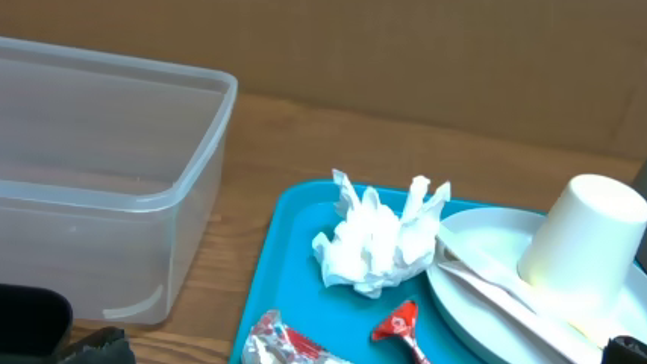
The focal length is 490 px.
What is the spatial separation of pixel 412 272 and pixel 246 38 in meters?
0.377

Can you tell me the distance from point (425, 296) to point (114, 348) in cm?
28.0

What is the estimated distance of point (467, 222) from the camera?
40.7 cm

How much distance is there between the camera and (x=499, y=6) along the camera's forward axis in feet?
1.763

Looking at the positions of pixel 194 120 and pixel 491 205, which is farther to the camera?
pixel 491 205

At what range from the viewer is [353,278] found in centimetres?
32.8

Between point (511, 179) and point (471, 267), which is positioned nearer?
point (471, 267)

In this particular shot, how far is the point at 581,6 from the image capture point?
0.528m

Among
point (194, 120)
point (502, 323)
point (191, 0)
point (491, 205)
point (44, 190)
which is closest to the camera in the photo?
point (44, 190)

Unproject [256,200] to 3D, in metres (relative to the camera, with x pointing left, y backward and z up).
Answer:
(0.056, -0.428, -0.016)

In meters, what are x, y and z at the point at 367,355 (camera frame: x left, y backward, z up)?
(-0.027, -0.297, -0.105)

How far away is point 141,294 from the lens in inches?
11.15

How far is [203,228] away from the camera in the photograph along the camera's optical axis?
36.7cm

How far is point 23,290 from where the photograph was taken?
0.843 ft

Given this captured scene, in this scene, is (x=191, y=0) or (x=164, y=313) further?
(x=191, y=0)

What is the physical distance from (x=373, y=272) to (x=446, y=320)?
5.7cm

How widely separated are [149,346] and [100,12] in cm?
44.2

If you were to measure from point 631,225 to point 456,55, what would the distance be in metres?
0.314

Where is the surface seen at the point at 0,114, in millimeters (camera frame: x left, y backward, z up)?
(256, -414, 54)

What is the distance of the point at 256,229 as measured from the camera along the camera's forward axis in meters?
0.396

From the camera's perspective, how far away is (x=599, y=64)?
55.9 centimetres

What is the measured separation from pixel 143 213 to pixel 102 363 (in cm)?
16.1

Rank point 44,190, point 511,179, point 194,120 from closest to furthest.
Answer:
point 44,190 < point 194,120 < point 511,179
